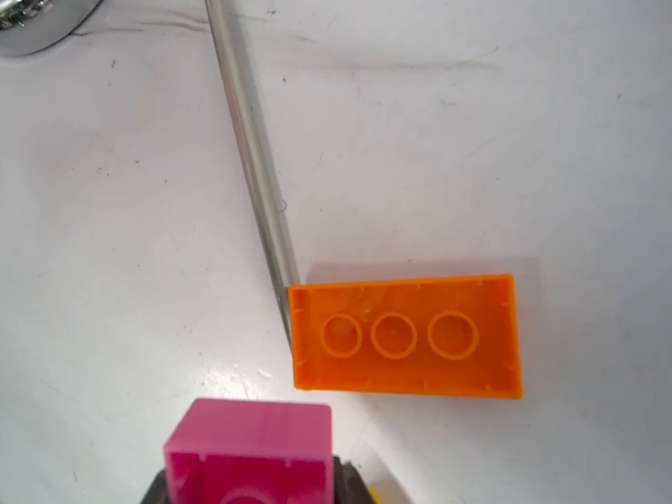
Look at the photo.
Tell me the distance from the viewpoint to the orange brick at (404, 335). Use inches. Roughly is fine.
5in
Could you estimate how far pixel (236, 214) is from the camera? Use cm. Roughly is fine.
15cm
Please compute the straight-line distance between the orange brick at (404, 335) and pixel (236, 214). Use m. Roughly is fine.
0.07m
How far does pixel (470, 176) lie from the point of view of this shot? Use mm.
137mm
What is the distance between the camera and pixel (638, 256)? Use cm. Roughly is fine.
13cm
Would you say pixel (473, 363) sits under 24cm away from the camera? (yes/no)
Yes
